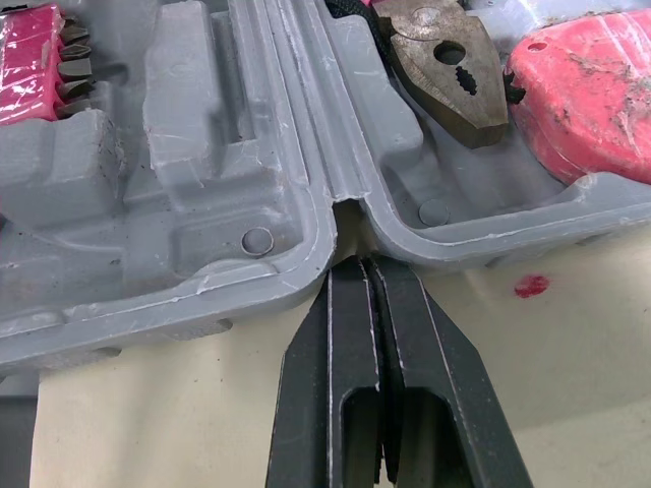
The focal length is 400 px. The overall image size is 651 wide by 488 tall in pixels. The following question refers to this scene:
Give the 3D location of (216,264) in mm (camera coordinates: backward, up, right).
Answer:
(-82, -5, -23)

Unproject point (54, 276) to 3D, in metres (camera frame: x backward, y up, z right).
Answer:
(-0.101, -0.010, -0.070)

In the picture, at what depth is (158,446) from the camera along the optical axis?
3.50 inches

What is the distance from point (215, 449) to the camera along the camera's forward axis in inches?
3.48

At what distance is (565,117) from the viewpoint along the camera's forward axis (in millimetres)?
99

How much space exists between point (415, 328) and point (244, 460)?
0.168 feet

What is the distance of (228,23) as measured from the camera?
0.131m

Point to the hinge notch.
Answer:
[347,219]

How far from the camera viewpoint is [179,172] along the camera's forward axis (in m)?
0.100

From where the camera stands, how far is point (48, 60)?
114mm

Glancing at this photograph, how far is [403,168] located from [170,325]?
2.64 inches

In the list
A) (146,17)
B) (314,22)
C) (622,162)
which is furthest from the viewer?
(146,17)

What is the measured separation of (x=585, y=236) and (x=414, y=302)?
0.047 meters

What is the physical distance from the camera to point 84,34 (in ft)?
0.409

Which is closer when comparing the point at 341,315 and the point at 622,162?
the point at 341,315

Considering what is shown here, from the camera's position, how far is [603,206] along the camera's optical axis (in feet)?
0.294

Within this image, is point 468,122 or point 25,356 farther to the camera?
point 468,122
